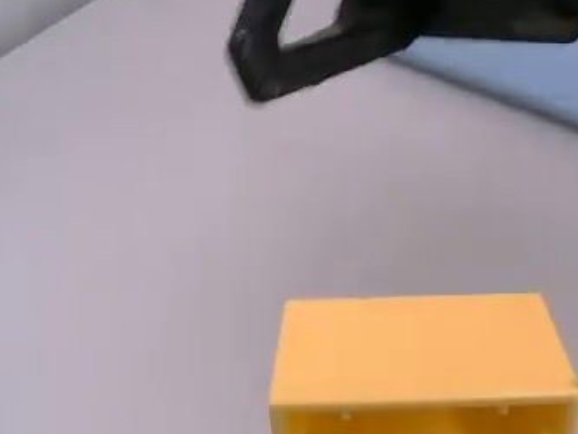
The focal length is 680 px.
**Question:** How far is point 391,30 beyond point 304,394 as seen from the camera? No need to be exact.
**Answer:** 123 mm.

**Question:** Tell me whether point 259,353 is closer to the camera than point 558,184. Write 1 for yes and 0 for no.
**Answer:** 1

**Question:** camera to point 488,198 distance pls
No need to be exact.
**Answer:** 435 mm.

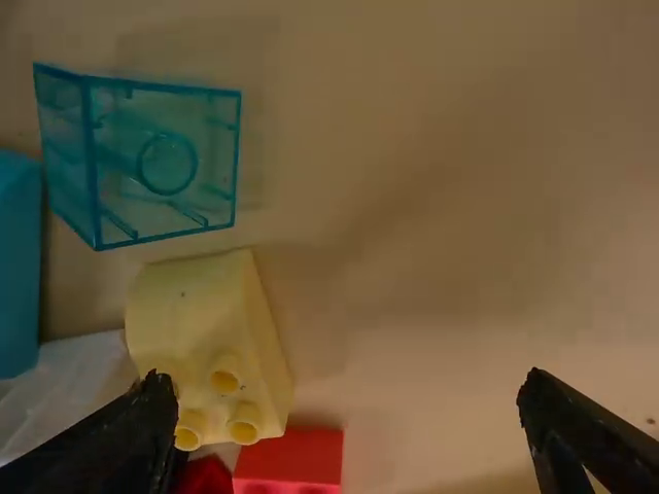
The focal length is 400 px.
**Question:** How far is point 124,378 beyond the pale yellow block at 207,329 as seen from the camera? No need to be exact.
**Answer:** 26 mm.

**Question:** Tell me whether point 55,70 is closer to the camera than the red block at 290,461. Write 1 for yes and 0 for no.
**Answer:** 1

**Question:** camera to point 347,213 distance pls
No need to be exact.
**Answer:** 105 mm.

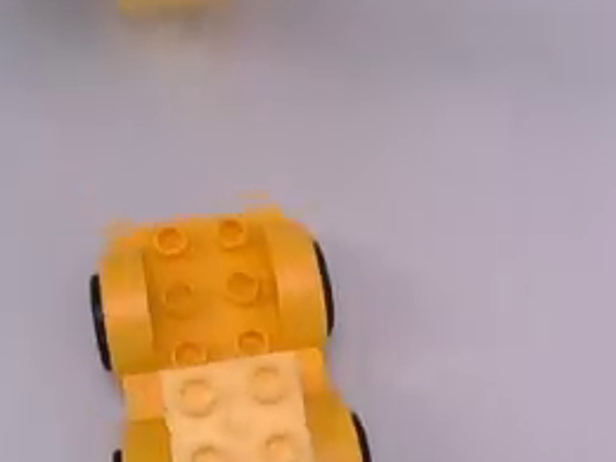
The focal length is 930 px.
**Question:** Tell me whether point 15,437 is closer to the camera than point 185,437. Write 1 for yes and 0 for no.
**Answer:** 0

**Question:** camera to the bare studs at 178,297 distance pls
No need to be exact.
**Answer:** 235 mm.

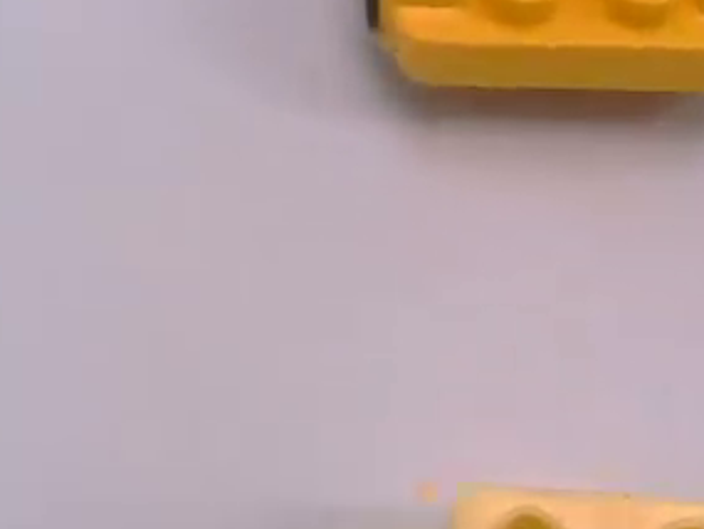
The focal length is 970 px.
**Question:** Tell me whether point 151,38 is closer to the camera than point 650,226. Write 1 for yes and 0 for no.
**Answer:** 0

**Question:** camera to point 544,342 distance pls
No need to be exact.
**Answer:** 130 mm.

